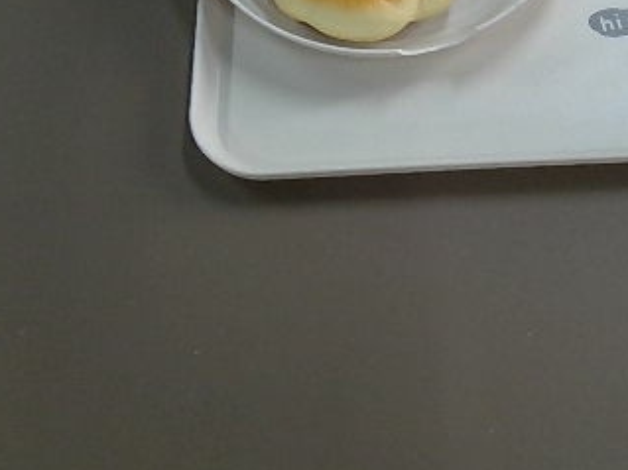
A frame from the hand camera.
| farther from viewpoint the spot at x=436, y=366 vs the spot at x=176, y=130 | spot at x=176, y=130 |
| the spot at x=327, y=270 camera range (centimeters) | 39.9 |
| depth order the spot at x=404, y=339 vs the spot at x=178, y=40 - farther | spot at x=178, y=40 |
| real distance the spot at x=436, y=366 to the spot at x=176, y=130 (centimeters) | 16.4 |
| distance between the spot at x=404, y=339 and the spot at x=101, y=179 (centimeters) | 15.8 |
| camera-to-spot at x=44, y=325 distance (centimeters) | 40.7 |
| the spot at x=101, y=179 distance from lens (centimeters) | 43.0 |
